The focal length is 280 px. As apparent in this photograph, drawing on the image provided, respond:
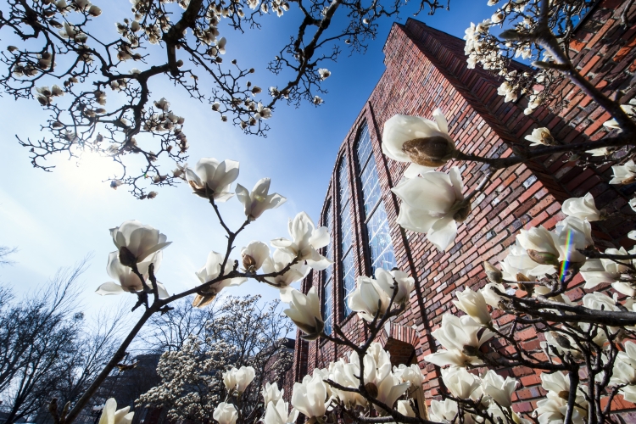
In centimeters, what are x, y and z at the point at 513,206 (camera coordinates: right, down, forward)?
(168, -5, 244)

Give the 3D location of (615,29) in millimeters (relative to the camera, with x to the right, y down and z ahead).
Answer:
(2313, -1422, 2205)

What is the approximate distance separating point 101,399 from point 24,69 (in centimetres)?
3052

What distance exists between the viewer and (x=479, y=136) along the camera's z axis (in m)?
2.96

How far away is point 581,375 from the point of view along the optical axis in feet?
5.69

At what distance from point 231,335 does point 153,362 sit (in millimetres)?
16616

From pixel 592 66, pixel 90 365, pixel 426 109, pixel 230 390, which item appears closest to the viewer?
pixel 230 390

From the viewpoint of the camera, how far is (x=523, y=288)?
1.11m

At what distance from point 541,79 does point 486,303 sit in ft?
10.0

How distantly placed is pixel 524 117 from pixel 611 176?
99cm

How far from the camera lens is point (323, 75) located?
4.72m

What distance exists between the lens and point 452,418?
1417 millimetres

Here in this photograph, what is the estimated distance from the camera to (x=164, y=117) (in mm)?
3934

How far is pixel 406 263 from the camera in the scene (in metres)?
3.79

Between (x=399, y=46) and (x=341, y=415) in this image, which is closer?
(x=341, y=415)

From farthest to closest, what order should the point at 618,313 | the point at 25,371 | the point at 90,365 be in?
the point at 90,365
the point at 25,371
the point at 618,313

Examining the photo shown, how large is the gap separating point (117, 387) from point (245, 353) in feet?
68.1

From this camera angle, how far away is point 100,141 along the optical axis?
3.44 metres

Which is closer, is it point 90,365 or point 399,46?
point 399,46

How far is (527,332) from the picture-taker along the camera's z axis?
208cm

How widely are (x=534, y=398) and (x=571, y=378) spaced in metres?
1.45

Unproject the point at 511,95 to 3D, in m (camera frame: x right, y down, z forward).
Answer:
(1.61, -0.97, 2.36)

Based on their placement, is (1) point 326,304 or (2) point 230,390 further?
(1) point 326,304
